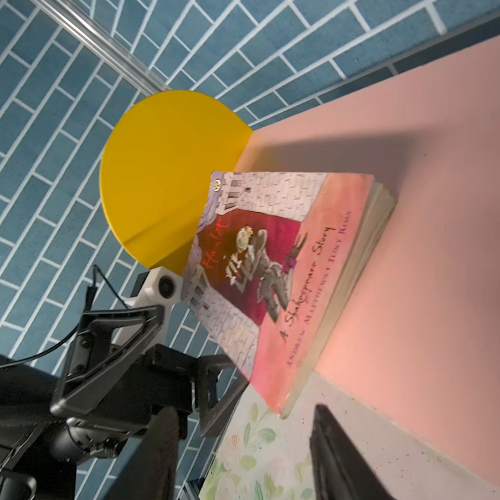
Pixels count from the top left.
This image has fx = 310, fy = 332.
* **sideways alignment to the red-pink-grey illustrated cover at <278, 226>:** right 30 mm
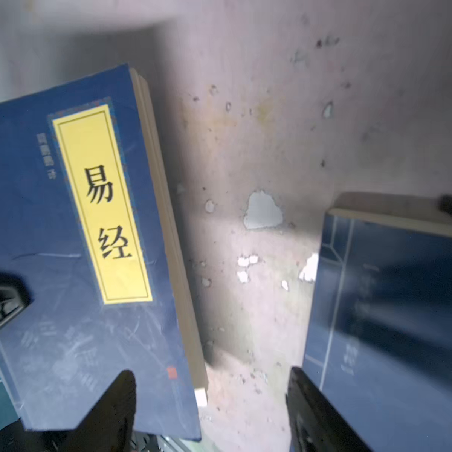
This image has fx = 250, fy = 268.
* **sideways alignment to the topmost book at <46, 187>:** left 84 mm
